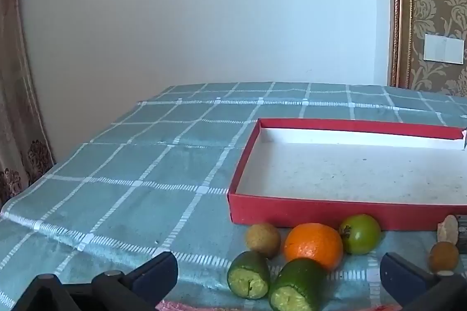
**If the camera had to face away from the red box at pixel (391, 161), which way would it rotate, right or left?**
Left.

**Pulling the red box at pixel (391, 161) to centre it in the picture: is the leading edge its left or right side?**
Left.

